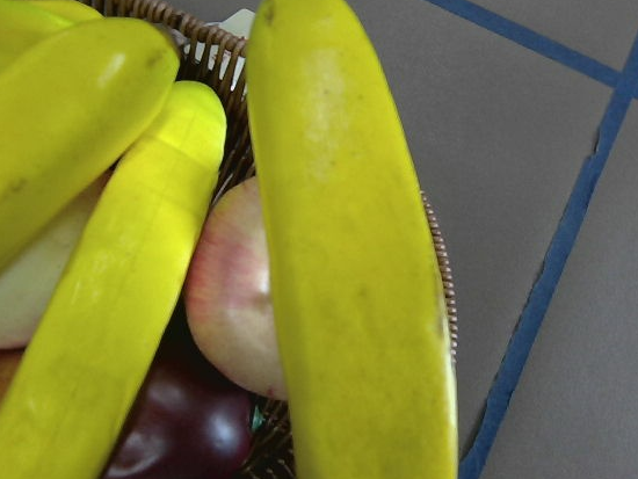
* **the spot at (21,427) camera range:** 0.142 m
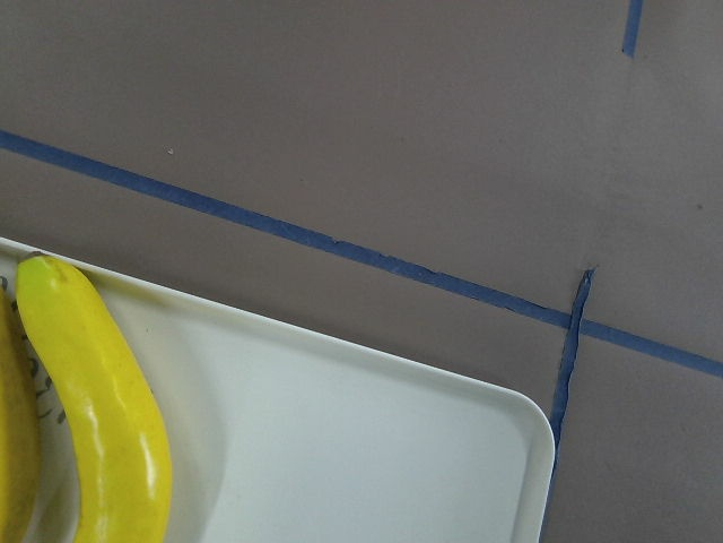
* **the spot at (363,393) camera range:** 0.309 m
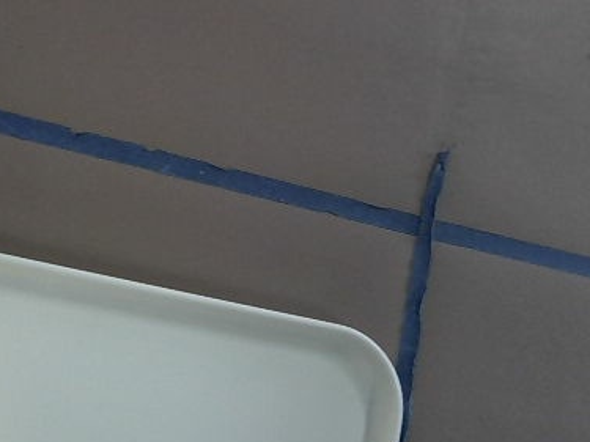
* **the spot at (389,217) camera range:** 0.345 m
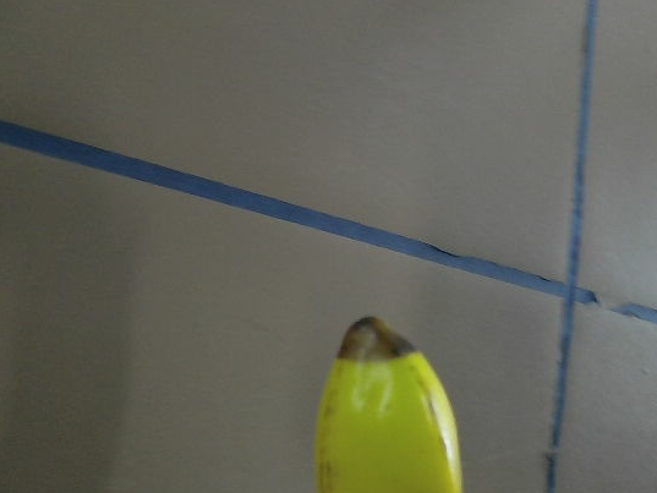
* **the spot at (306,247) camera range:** 0.313 m
